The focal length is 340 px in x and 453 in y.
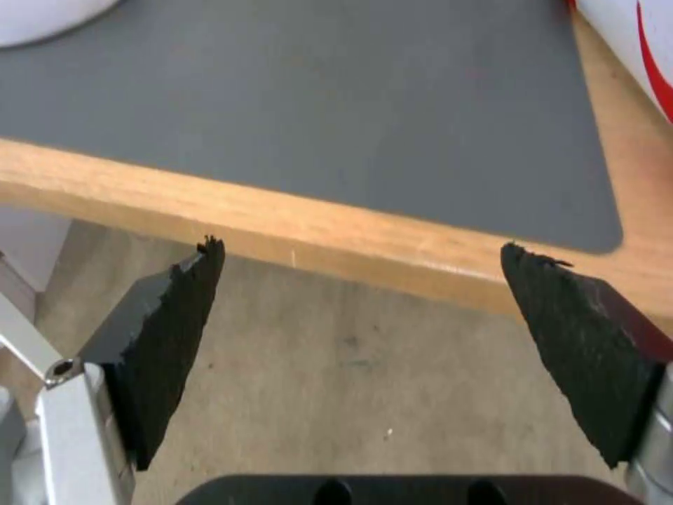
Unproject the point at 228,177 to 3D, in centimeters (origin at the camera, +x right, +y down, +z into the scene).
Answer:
(-8.3, -4.4, 26.2)

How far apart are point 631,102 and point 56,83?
0.53 meters

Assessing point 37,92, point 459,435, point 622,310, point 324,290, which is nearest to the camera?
point 622,310

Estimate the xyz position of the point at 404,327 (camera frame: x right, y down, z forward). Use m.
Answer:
(0.206, 0.165, 1.029)

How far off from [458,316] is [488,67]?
0.81 m

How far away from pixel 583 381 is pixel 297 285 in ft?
3.47

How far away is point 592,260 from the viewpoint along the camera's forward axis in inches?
8.19

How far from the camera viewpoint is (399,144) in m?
0.27

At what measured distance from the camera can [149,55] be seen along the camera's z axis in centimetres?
35.8

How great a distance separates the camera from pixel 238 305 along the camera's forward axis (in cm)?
110.8

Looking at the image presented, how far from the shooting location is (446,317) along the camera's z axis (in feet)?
3.40

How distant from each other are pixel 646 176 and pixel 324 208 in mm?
224

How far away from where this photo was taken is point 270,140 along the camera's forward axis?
27.9 cm

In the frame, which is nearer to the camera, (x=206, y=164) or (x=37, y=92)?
(x=206, y=164)

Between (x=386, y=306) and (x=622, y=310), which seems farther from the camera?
(x=386, y=306)

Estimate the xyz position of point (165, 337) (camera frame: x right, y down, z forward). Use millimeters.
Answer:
(-45, 16, 90)

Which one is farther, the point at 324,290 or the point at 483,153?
the point at 324,290

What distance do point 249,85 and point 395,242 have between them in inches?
7.43

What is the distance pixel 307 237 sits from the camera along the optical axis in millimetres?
234

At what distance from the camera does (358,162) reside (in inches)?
10.26

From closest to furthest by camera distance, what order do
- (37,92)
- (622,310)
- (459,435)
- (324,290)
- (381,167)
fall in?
1. (622,310)
2. (381,167)
3. (37,92)
4. (459,435)
5. (324,290)

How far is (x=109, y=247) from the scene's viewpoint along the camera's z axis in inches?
47.92
